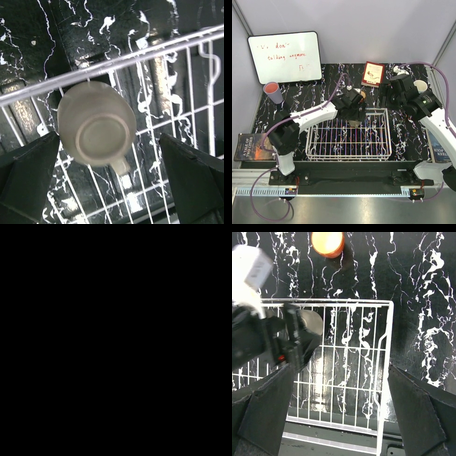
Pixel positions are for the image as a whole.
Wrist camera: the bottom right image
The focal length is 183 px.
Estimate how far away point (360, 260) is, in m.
0.39
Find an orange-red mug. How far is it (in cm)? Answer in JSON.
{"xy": [327, 242], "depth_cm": 34.9}
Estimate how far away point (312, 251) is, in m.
0.41
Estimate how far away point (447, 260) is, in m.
0.35
